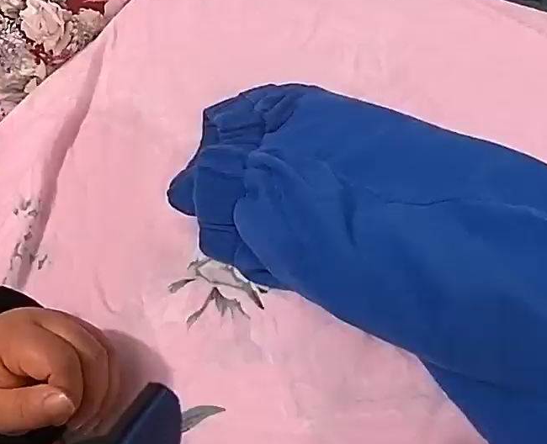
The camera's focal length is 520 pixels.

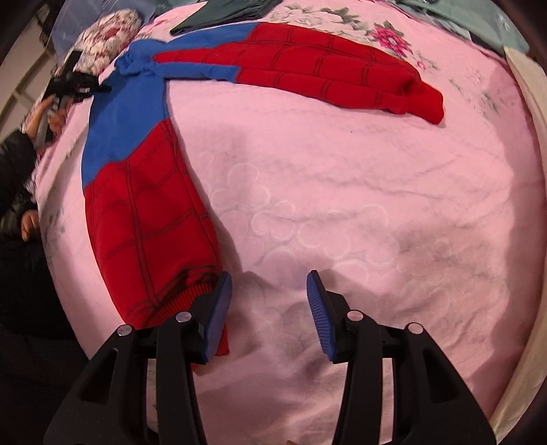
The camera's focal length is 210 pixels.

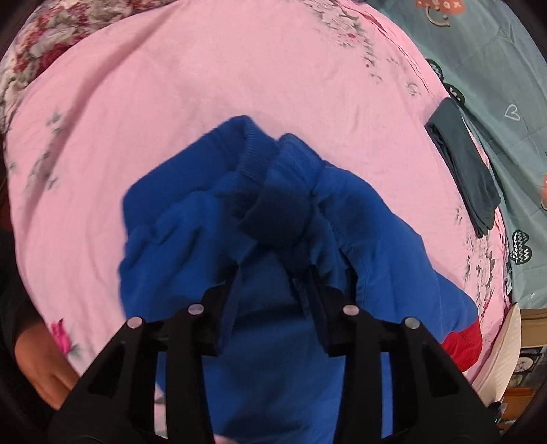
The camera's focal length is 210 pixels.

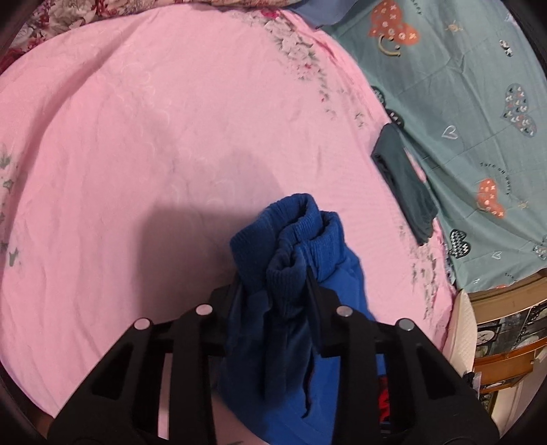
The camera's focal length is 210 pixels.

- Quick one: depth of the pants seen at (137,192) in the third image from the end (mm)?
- 149mm
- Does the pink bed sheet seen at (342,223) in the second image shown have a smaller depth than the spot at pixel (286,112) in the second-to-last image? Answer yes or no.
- yes
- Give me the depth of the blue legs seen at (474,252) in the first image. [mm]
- 255mm
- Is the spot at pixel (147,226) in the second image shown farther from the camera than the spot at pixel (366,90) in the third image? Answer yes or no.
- no
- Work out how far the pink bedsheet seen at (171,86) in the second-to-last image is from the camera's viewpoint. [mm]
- 151mm
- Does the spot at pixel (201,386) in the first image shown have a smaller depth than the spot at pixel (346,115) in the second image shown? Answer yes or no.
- no
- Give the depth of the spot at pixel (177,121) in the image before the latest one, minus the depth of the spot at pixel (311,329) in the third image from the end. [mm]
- 30mm
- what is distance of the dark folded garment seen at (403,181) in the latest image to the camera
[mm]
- 377mm
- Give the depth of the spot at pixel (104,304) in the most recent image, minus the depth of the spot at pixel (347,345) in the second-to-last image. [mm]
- 23mm
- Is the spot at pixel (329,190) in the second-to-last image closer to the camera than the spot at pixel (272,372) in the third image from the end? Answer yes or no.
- no
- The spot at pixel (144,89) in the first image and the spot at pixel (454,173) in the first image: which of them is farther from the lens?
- the spot at pixel (144,89) in the first image
